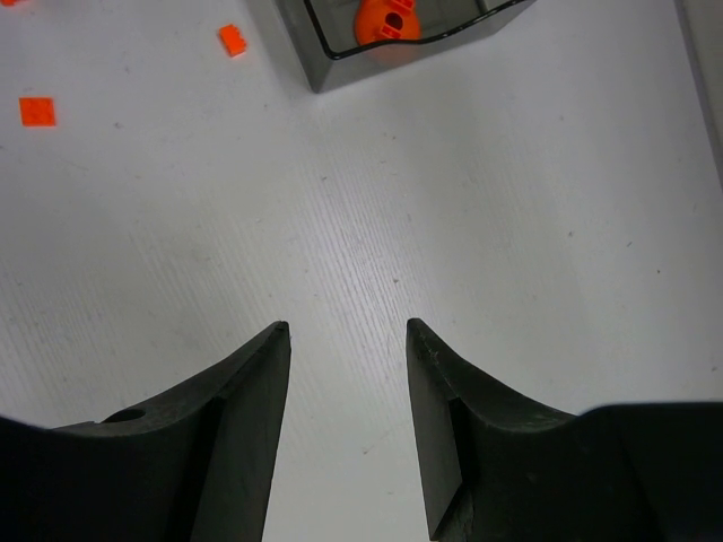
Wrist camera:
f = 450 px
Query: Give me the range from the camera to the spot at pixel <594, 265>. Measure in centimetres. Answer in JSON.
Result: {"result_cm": 36.7}
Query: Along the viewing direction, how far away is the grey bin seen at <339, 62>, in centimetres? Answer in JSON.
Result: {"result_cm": 24.7}
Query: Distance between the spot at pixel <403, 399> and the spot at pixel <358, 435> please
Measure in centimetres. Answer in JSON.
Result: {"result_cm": 4.1}
